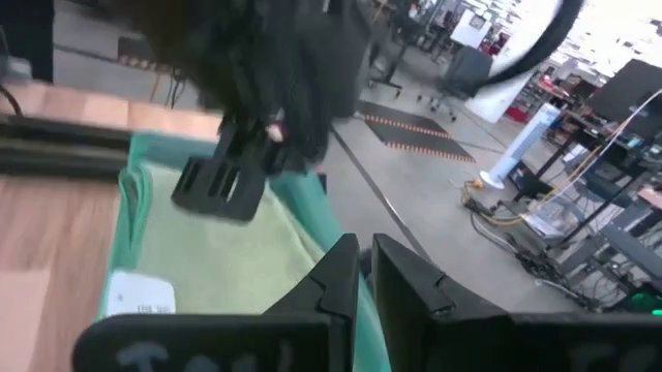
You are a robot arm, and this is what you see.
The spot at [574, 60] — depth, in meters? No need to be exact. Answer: The estimated depth of the spot at [574, 60] from the camera is 4.37 m.
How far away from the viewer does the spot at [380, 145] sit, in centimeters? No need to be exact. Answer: In this image, the depth of the spot at [380, 145] is roughly 312 cm.
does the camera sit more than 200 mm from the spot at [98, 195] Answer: yep
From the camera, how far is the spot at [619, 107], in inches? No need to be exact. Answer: Seen from the camera, the spot at [619, 107] lies at a depth of 95 in.
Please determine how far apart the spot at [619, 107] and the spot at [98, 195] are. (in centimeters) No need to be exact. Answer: From the spot at [619, 107] to the spot at [98, 195] it is 316 cm.
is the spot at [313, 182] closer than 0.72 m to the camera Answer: yep
